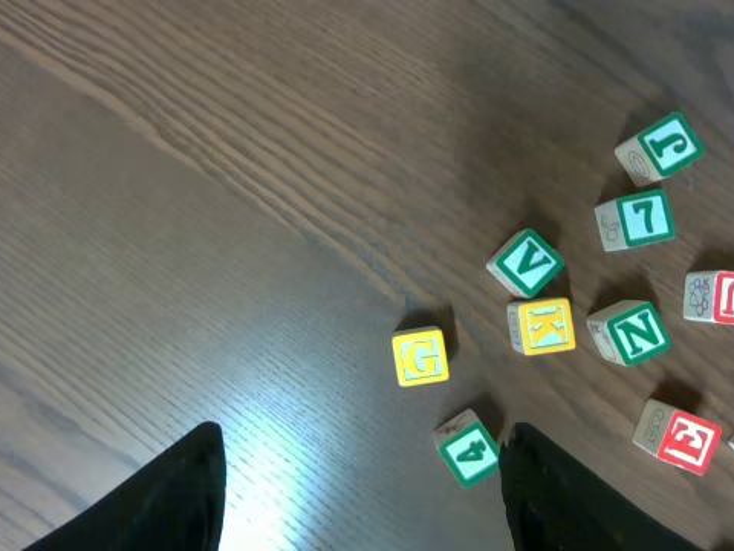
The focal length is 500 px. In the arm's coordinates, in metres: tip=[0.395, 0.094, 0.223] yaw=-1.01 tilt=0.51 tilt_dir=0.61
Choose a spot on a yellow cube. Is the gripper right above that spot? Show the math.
Yellow cube: at (419, 343)
Where the gripper would land: (368, 345)
Error right in the image ≈ 0.030 m
Error up in the image ≈ 0.005 m
Image right, in the arm's axes = (cos(yaw), sin(yaw)) = (cos(-1.01), sin(-1.01)) = (0.532, -0.847)
Image up, in the arm's axes = (-sin(yaw), cos(yaw)) = (0.847, 0.532)
Move = error right · image right + error up · image up = 0.030 · (0.532, -0.847) + 0.005 · (0.847, 0.532) = (0.020, -0.023) m
Goal = tip + move = (0.395, 0.094) + (0.020, -0.023) = (0.415, 0.071) m
Distance to move = √(0.020² + (-0.023)²) = 0.030 m
Lined up (within 0.02 m)? 0.030 ≥ 0.02, so no
